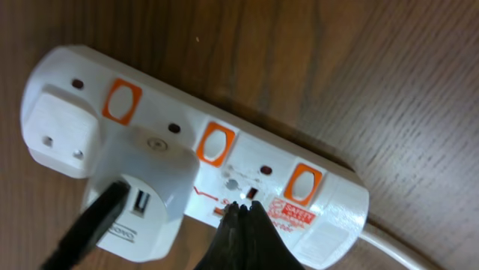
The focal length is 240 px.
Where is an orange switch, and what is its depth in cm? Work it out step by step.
Pixel: (304, 180)
Edges: (294, 201), (311, 168)
Size in the image = sqrt((311 - 294)^2 + (201 - 168)^2) = 37 px
Actual size: about 2.0 cm
Depth = focal length * actual size / size in the image = 240 * 2.0 / 37 = 13.0 cm
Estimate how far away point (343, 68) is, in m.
0.13
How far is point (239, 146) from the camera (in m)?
0.13
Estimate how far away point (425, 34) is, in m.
0.12
